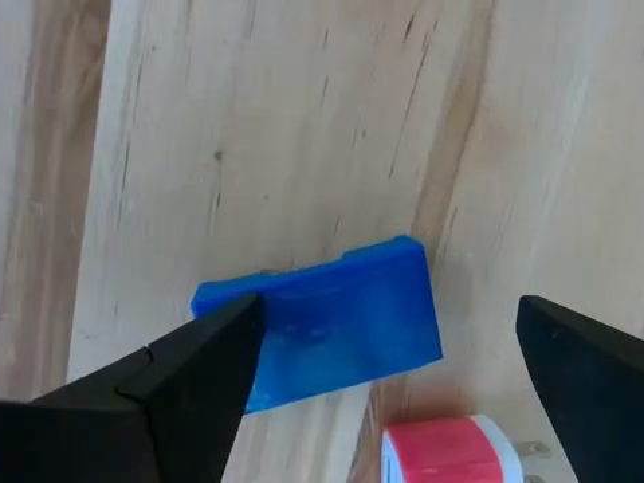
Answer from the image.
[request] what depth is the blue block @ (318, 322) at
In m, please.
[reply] 0.107 metres.
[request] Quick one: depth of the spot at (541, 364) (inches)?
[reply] 3.6 inches.
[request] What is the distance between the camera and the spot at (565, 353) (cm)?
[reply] 8.2 centimetres.
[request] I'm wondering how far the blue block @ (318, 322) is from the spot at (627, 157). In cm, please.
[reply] 10.0 centimetres.
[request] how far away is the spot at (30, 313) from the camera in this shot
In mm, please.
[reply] 110 millimetres.
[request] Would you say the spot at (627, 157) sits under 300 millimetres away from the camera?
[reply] Yes.
